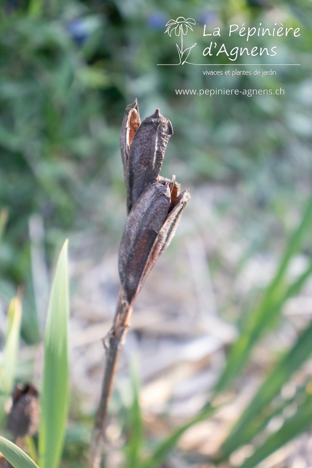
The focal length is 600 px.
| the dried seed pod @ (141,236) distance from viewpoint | 0.20 m |
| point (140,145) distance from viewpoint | 0.20 m |
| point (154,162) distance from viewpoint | 0.20 m |
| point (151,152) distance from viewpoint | 0.20 m |
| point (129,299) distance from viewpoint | 0.21 m |
